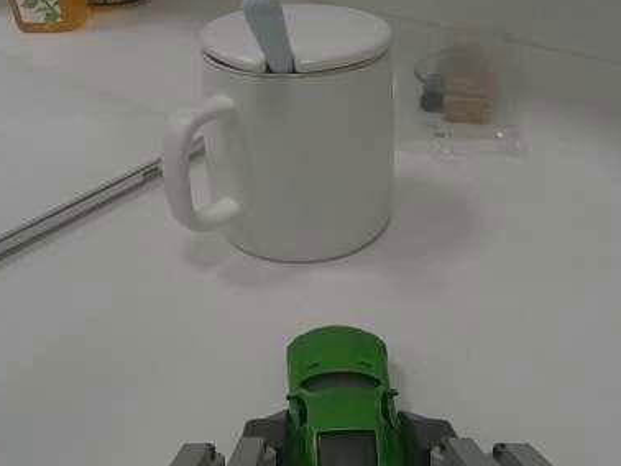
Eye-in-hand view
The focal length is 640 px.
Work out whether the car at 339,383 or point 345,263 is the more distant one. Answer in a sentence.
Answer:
Of the car at 339,383 and point 345,263, the one sitting further away is point 345,263.
